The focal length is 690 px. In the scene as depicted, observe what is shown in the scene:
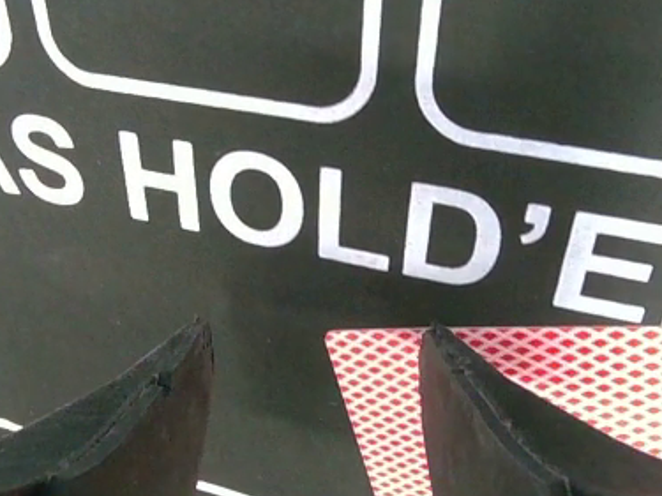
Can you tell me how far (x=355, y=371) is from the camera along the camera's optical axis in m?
0.164

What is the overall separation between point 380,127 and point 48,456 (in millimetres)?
80

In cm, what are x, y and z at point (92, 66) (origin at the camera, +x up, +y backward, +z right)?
(3.7, -14.1, -4.9)

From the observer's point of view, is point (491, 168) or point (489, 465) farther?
point (491, 168)

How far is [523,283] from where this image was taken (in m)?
0.137

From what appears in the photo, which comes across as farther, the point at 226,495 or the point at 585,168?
the point at 226,495

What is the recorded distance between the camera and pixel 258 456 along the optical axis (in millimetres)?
193

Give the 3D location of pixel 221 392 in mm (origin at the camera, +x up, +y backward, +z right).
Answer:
(-39, -184, -29)

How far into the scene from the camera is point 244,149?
0.141m

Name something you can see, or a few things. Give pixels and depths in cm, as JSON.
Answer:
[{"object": "face-down card", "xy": [638, 385], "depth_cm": 14.1}, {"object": "mat", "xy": [285, 32], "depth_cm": 12.5}]

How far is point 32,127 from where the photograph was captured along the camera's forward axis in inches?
6.10

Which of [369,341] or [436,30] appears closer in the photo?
[436,30]

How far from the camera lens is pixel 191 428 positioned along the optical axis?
127 millimetres

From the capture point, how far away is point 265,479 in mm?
198

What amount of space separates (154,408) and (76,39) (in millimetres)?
81

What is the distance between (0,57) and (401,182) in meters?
0.090

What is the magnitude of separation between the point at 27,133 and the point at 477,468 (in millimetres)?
122

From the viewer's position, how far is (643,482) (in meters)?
0.068
